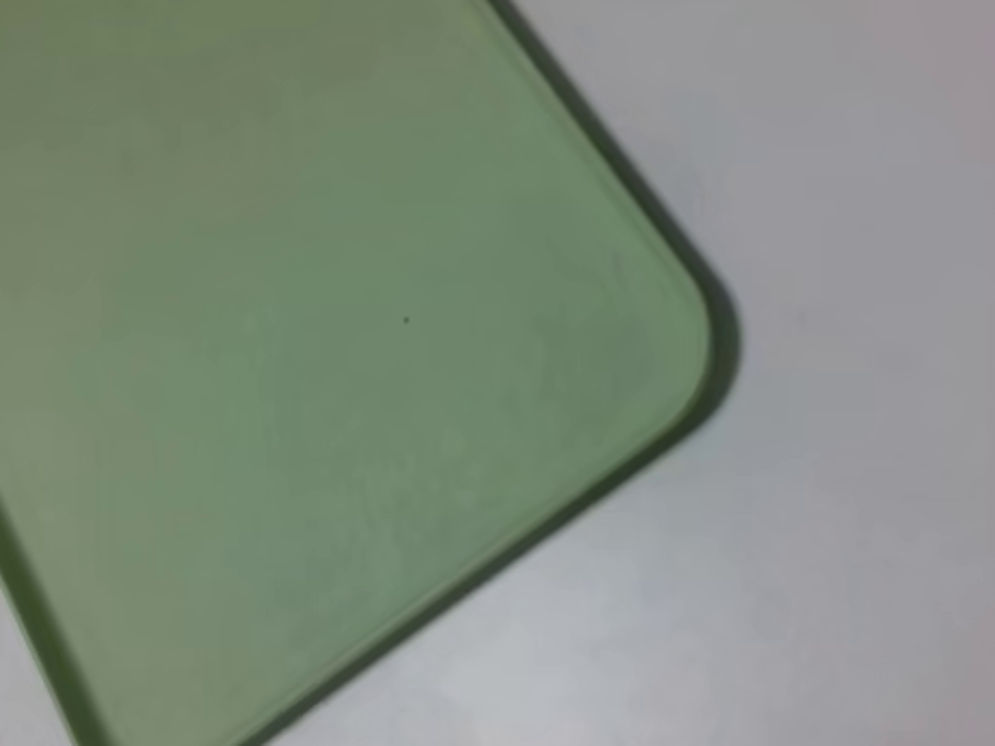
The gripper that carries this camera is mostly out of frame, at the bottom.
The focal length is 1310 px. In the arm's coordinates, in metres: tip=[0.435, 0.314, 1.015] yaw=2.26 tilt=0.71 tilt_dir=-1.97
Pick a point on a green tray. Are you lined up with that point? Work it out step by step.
Green tray: at (277, 299)
Spot straight below the gripper: (846, 713)
Offset right in the picture ~ -0.184 m
Offset up in the picture ~ 0.144 m
Picture right, in the arm's axes = (cos(yaw), sin(yaw)) = (cos(2.26), sin(2.26)) = (-0.636, 0.772)
Picture up, in the arm's axes = (-sin(yaw), cos(yaw)) = (-0.772, -0.636)
Move = offset right * picture right + offset up * picture up = -0.184 * (-0.636, 0.772) + 0.144 * (-0.772, -0.636) = (0.006, -0.234) m
Target = tip + move = (0.435, 0.314) + (0.006, -0.234) = (0.441, 0.080) m
Distance to move = sqrt(0.006**2 + (-0.234)**2) = 0.234 m
Lined up (within 0.02 m)? 0.234 >= 0.02, so no
